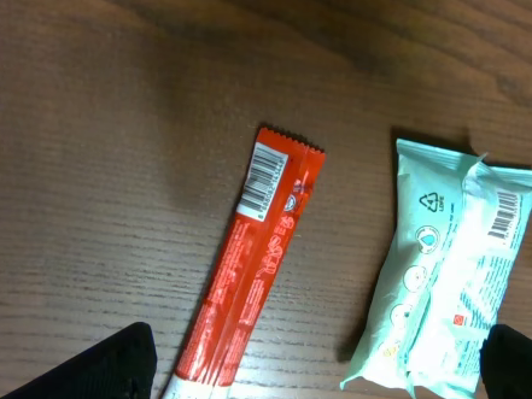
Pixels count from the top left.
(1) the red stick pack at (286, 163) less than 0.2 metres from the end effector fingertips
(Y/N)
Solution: Y.
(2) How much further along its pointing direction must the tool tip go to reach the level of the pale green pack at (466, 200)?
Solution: The forward offset of the pale green pack at (466, 200) from the gripper's fingertips along the tool axis is 0.096 metres.
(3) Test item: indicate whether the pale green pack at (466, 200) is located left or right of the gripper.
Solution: To reach the pale green pack at (466, 200), the hand has to go right.
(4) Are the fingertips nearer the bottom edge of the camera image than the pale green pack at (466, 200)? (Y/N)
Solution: Y.
